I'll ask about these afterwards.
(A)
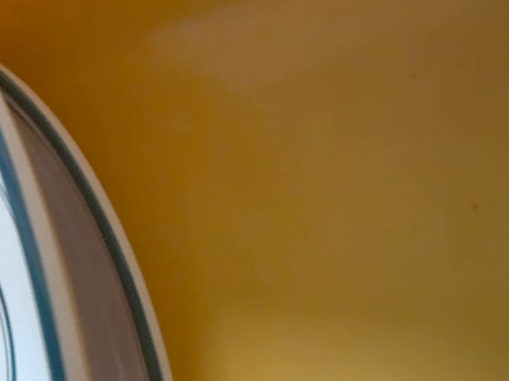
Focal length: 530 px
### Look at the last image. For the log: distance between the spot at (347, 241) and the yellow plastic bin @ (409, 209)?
Roughly 1.3 centimetres in a straight line.

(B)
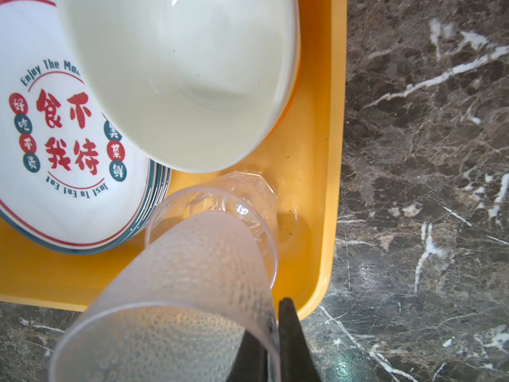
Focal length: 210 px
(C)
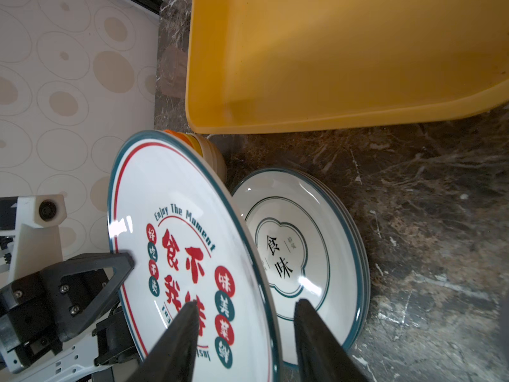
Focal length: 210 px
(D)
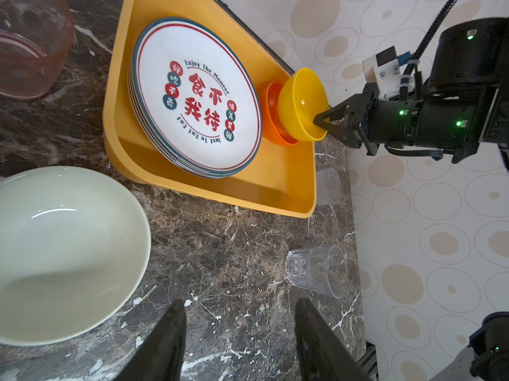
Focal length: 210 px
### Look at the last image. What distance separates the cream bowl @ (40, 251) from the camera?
17.3 centimetres or so.

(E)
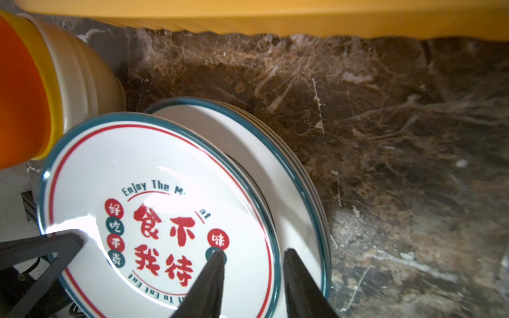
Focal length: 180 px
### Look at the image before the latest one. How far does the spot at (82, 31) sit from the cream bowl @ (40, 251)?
It's about 22.2 centimetres.

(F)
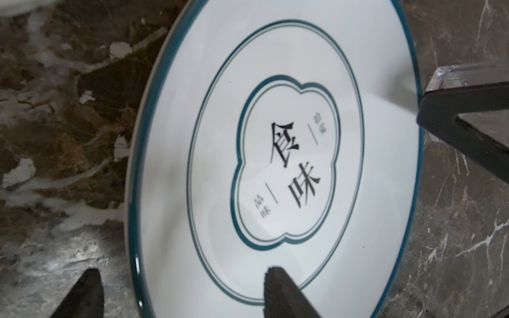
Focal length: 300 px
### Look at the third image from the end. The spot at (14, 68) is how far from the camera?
Roughly 13.7 centimetres from the viewpoint.

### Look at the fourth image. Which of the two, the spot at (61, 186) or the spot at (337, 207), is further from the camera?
The spot at (337, 207) lies farther out.

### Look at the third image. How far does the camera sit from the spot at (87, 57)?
Around 56.1 centimetres.

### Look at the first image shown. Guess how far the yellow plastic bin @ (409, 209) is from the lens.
11.1 centimetres, roughly.

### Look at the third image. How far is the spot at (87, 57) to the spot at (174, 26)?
approx 25.4 centimetres

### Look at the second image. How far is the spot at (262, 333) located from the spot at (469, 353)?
28.5 centimetres or so.

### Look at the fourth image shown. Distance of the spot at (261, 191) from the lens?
Maybe 40.3 centimetres.

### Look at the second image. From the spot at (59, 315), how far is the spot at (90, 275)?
Close to 16.7 centimetres.

